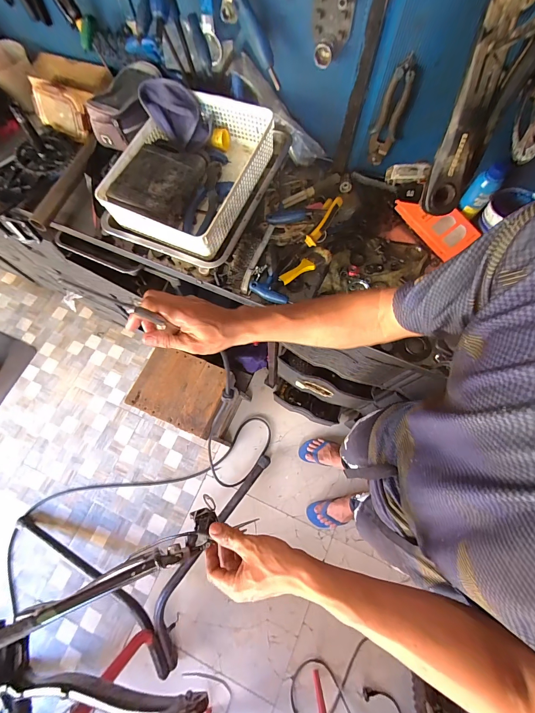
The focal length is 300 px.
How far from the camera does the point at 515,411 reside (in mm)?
218

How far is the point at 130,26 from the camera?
25.10 inches

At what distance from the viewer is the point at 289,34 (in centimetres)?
54.5

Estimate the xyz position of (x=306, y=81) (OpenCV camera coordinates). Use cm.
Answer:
(8.0, -55.8, 60.4)

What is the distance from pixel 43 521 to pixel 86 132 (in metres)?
1.453

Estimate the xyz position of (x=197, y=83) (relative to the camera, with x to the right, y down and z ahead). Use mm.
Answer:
(-160, -624, 683)

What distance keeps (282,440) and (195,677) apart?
0.899m

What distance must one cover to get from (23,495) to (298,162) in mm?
1664

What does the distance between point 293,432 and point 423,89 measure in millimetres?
1192

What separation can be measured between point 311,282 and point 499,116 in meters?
0.380

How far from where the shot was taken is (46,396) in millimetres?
1450

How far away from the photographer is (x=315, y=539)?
4.070ft

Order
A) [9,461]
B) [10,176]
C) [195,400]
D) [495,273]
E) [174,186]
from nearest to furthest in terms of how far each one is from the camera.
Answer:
[495,273], [174,186], [10,176], [195,400], [9,461]

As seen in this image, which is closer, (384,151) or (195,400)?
(384,151)

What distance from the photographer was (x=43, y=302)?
5.433 ft

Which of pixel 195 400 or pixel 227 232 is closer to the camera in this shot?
pixel 227 232

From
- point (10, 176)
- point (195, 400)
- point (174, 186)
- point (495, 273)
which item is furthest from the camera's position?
point (195, 400)

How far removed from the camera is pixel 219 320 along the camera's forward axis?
1.327ft

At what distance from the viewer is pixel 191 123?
2.048 feet

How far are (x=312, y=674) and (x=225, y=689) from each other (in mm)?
327

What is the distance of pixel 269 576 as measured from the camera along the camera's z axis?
1.168ft

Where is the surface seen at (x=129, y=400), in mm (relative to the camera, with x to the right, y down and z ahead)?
(-479, 153, 1035)
